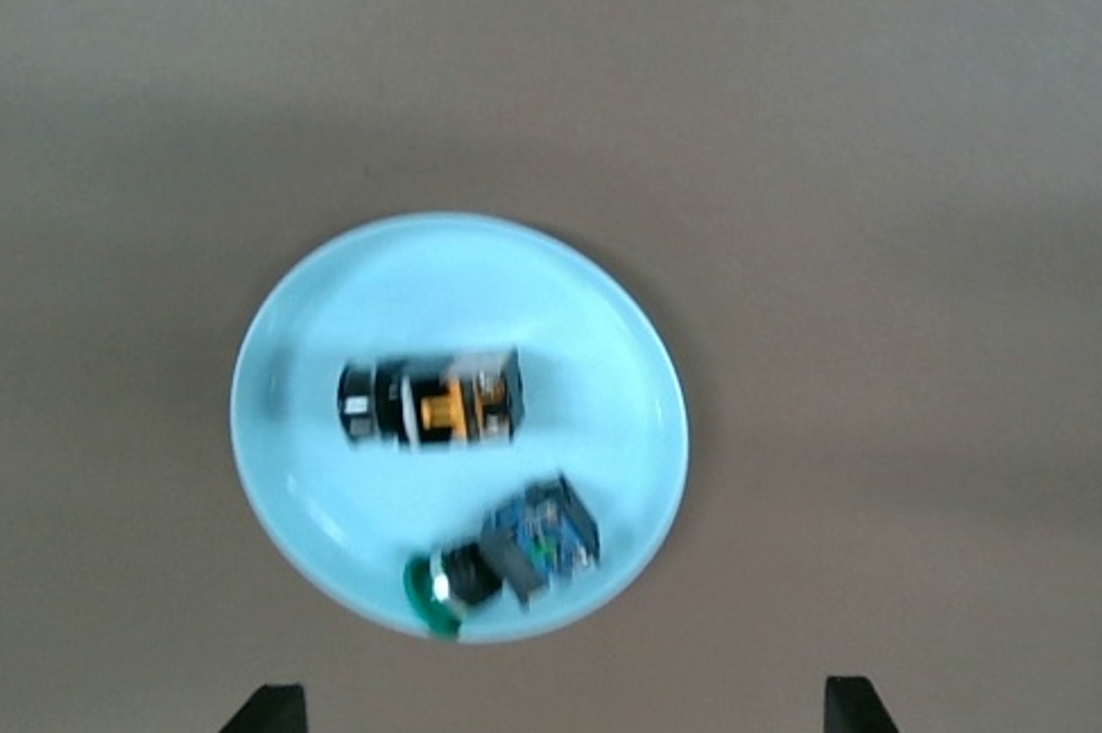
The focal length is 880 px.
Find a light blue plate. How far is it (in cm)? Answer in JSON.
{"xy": [410, 286], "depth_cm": 35.1}
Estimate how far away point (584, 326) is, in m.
0.355
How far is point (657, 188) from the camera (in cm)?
34.1
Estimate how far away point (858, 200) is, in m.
0.341
